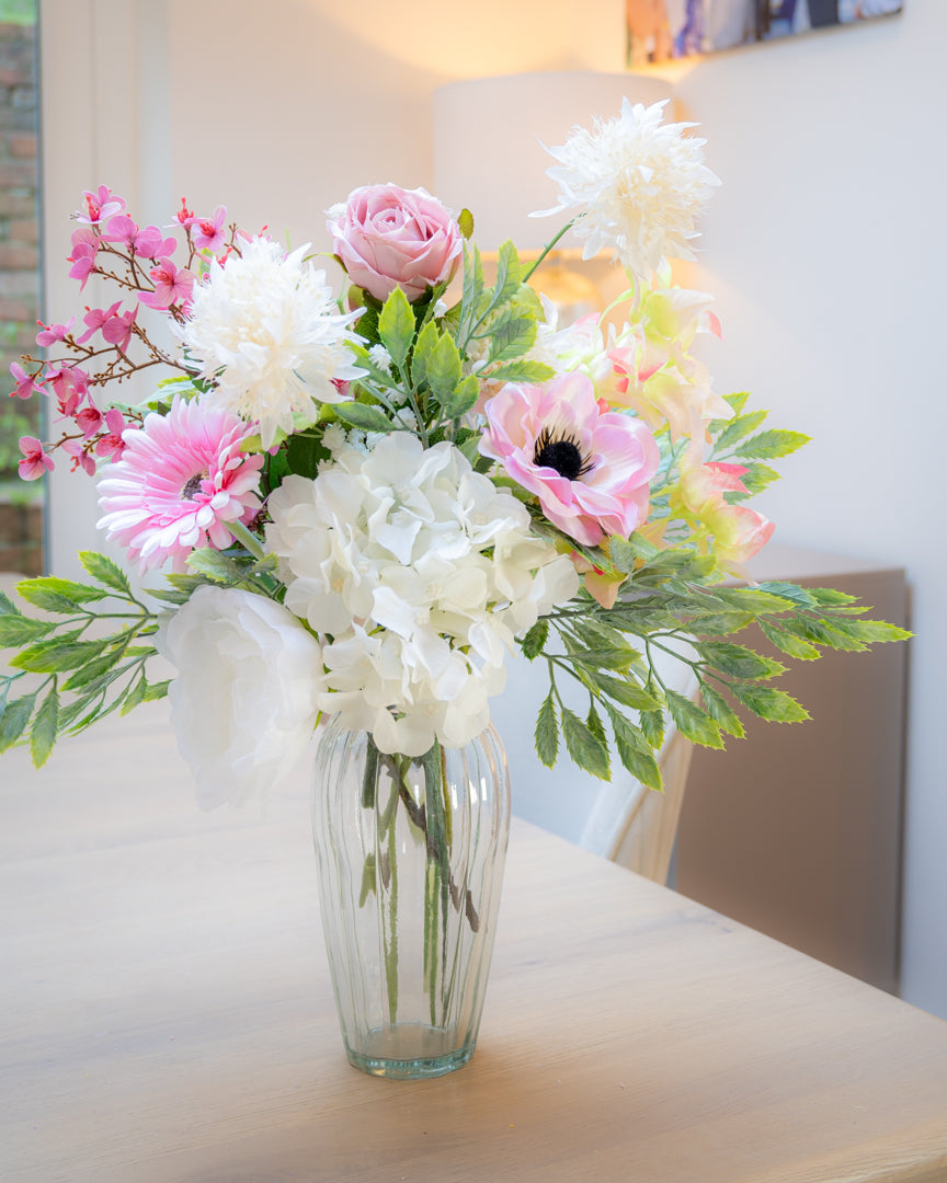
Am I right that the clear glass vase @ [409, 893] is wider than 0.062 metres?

Yes

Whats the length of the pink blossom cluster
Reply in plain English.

0.20 metres, roughly.

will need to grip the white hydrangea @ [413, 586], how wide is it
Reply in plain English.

It's about 0.18 metres across.

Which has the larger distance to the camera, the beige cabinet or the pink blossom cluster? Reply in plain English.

Farther: the beige cabinet

